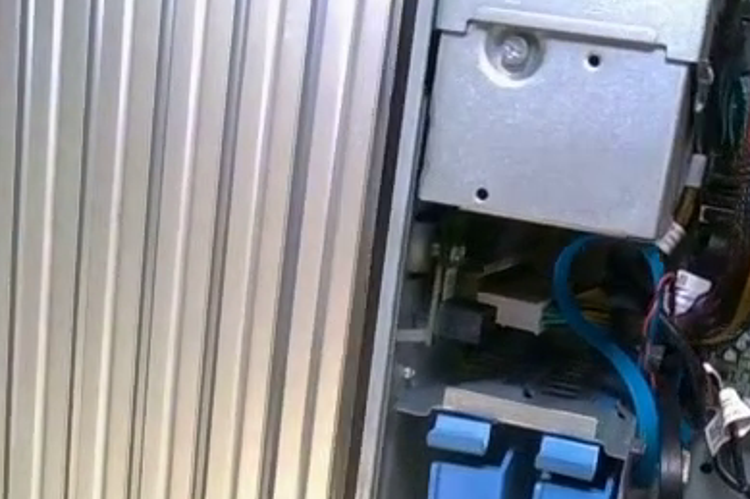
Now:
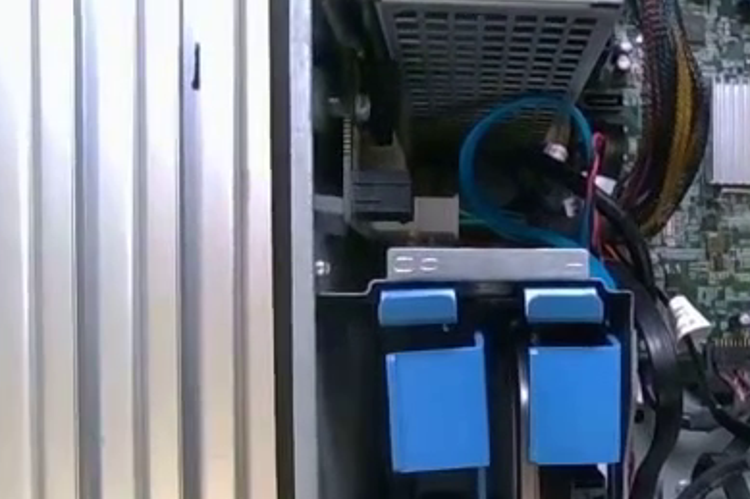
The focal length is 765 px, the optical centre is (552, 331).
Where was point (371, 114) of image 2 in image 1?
[466, 256]
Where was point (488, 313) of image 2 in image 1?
[522, 437]
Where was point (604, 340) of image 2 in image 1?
[600, 486]
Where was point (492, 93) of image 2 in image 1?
hidden
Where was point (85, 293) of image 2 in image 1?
[286, 269]
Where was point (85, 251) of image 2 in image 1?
[290, 236]
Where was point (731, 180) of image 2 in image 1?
out of view
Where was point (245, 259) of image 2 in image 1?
hidden
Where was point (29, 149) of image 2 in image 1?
[260, 148]
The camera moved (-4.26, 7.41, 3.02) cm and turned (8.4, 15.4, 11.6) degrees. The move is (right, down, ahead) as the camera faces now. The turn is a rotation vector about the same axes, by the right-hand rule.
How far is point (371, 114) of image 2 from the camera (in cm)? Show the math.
Same point in image 1: (466, 256)
Lens distortion: small
With the camera's turn undone = (466, 256) rotated by (-8.4, -15.4, -11.6) degrees = (244, 409)
Shift in y = 409 - 114 = 295 px
Pixels from centre = 409 - 331 = 78 px
Depth = (focal length × move down - pixels from centre × move ahead) / shift = (765 × 7.41 - 78 × 3.02) / 295 = (5668.65 - 235.56) / 295 = 5433.09 / 295 = 18.4 cm
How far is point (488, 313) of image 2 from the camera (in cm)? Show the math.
Same point in image 1: (522, 437)
Lens distortion: small
With the camera's turn undone = (522, 437) rotated by (-8.4, -15.4, -11.6) degrees = (341, 588)
Shift in y = 588 - 313 = 275 px
Pixels from centre = 588 - 331 = 257 px
Depth = (focal length × move down - pixels from centre × move ahead) / shift = (765 × 7.41 - 257 × 3.02) / 275 = (5668.65 - 776.14) / 275 = 4892.51 / 275 = 17.8 cm
